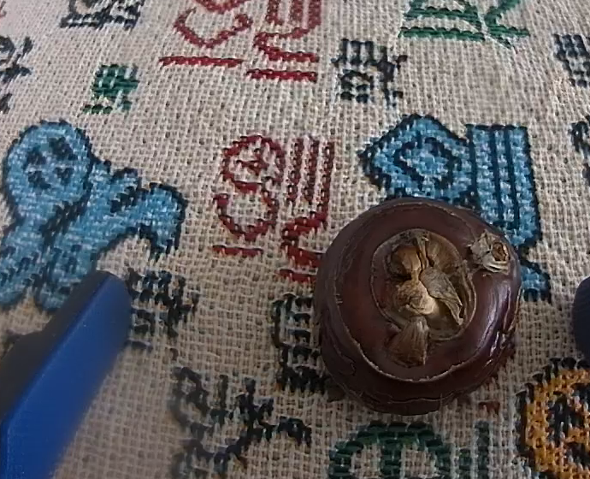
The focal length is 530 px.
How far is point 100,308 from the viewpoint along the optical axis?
0.336 feet

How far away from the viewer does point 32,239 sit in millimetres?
129

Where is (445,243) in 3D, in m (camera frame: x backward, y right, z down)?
(-0.097, 0.028, 0.001)

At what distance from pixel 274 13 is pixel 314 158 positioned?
5.8 cm

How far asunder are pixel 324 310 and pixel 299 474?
36 millimetres

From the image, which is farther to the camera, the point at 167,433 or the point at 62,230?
the point at 62,230

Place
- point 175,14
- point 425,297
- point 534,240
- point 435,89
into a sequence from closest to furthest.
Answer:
point 425,297 < point 534,240 < point 435,89 < point 175,14

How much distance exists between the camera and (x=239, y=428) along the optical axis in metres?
0.108

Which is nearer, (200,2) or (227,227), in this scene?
(227,227)

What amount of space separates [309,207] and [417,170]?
29 millimetres

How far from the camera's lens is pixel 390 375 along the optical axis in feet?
0.294

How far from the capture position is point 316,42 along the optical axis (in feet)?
0.491

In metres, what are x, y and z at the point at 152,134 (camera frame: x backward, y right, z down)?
(-0.140, -0.040, -0.028)

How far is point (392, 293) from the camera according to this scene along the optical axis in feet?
0.310

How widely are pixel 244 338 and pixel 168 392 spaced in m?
0.021

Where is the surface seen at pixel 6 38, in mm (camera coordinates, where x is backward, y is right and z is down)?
(-165, -110, -68)

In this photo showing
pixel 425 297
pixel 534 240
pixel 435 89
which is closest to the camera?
pixel 425 297

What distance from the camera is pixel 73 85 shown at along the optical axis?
0.495ft

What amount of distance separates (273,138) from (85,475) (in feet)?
0.315

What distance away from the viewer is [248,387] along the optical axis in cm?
11.1

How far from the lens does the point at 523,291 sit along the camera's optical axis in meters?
0.113

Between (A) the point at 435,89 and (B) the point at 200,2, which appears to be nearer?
(A) the point at 435,89

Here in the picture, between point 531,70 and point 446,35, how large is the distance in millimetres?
28
